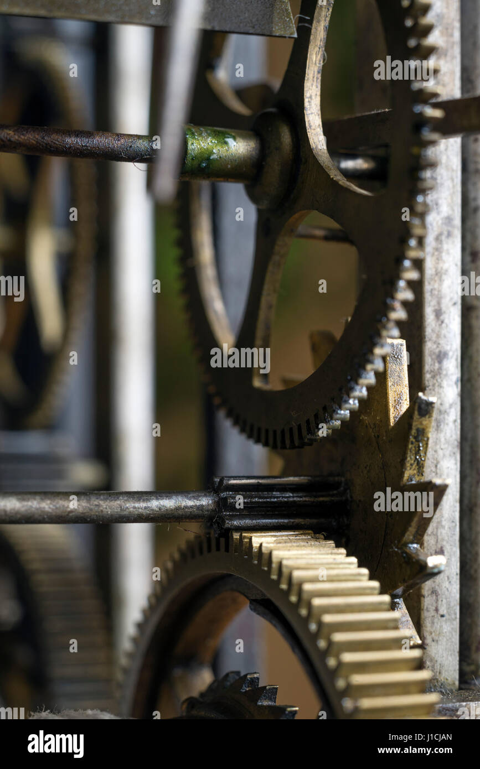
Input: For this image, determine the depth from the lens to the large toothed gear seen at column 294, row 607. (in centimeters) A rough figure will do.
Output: 69 cm or so.
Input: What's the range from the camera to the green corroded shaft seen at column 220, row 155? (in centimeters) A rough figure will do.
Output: 80 cm or so.
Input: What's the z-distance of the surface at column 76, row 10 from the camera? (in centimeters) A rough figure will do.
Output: 77 cm or so.
